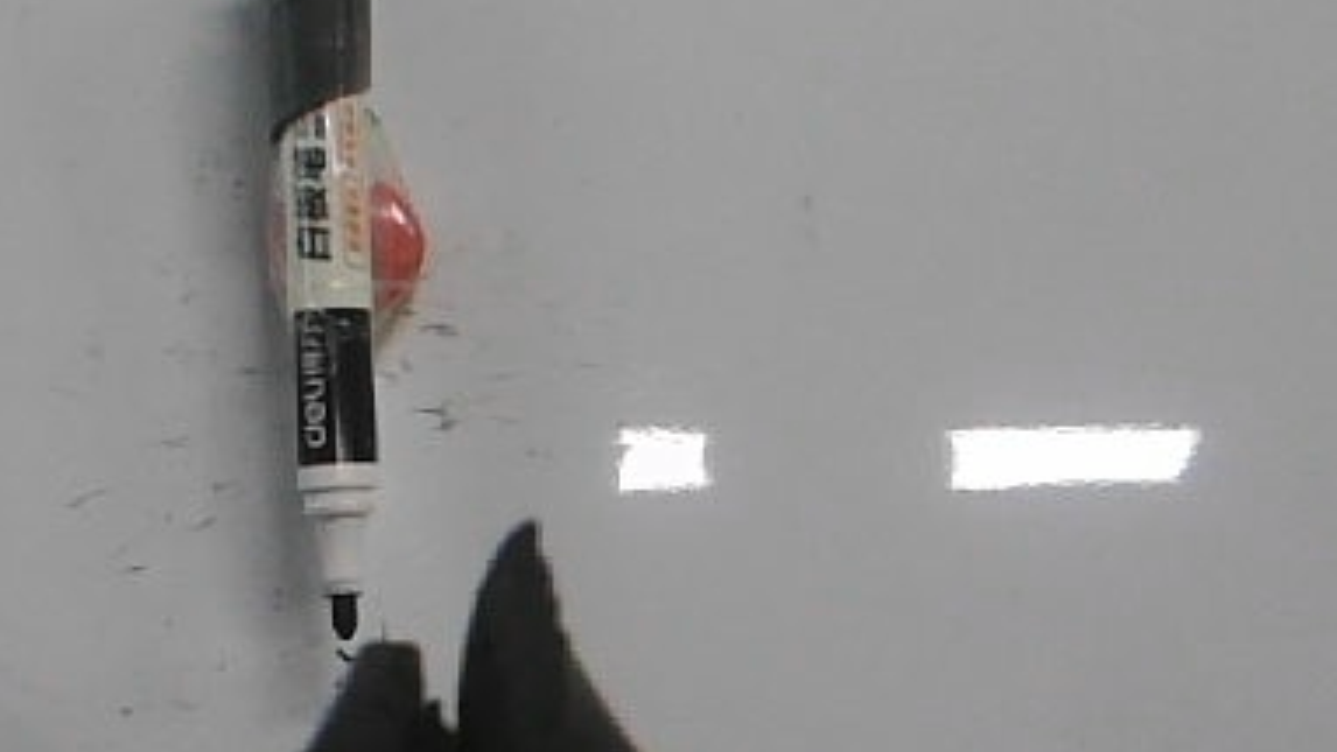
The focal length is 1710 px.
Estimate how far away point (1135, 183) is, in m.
0.335
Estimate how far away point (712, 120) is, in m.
0.337
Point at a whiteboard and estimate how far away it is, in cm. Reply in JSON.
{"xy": [1100, 29], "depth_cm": 33.9}
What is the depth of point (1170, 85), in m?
0.337
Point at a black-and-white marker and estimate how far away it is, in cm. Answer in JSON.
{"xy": [323, 278], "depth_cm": 30.7}
